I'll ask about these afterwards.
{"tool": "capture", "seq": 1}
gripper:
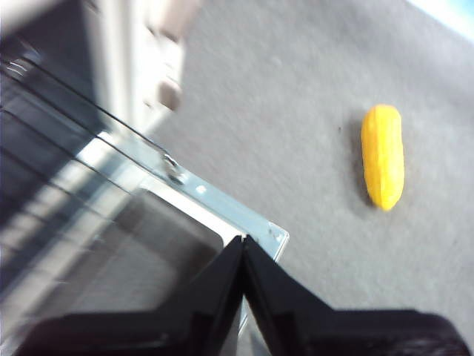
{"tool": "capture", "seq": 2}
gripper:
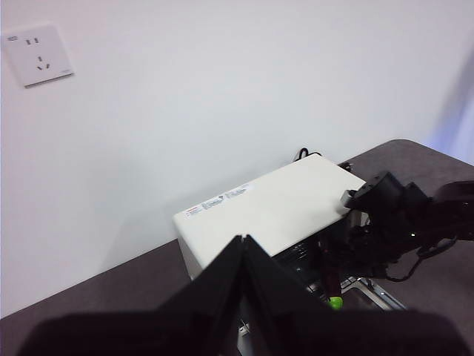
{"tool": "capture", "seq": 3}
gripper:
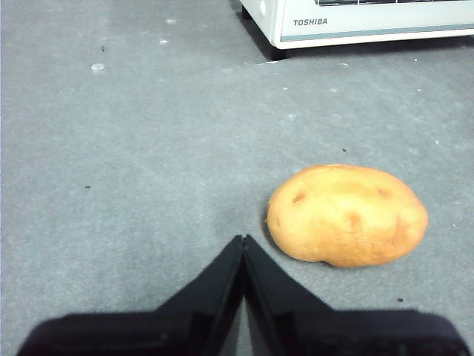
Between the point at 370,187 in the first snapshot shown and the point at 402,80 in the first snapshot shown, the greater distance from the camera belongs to the point at 402,80 in the first snapshot shown.
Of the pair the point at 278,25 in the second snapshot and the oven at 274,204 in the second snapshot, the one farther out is the point at 278,25 in the second snapshot.
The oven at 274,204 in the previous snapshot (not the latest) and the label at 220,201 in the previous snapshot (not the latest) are 11.1 cm apart.
